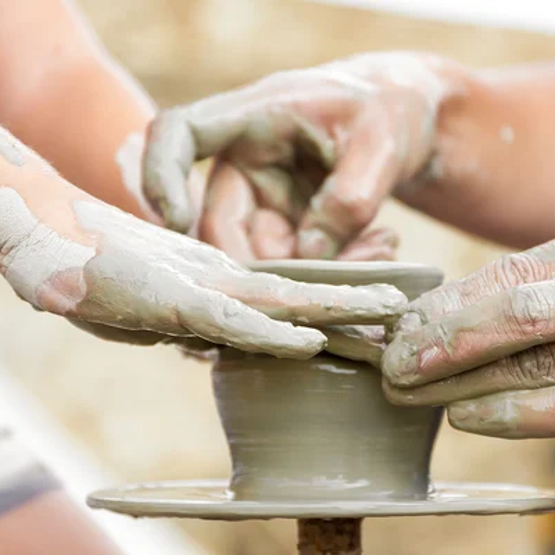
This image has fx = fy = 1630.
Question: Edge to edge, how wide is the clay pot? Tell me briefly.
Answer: The clay pot measures 4.4 in across.

